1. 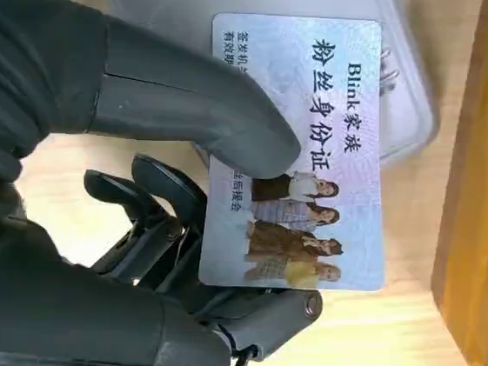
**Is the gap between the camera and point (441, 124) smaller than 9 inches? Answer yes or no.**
Yes.

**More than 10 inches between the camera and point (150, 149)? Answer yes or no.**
No.

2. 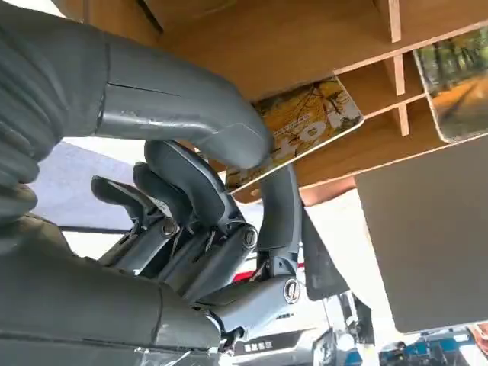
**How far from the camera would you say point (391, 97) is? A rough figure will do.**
5 inches.

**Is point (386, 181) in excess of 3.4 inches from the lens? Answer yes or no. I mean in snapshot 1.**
Yes.

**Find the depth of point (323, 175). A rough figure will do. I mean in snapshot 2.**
7 inches.

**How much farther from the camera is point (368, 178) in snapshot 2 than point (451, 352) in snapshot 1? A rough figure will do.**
5 inches.

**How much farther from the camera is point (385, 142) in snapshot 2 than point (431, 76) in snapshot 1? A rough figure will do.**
1 inch.

